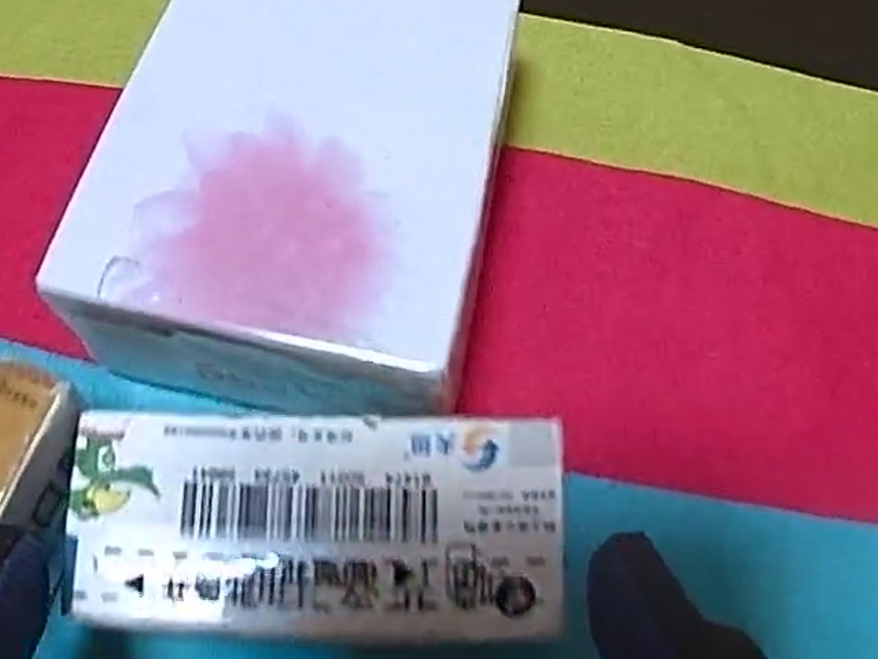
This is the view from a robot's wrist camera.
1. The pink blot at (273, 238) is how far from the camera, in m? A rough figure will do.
0.13 m
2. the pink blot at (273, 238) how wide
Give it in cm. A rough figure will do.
4 cm
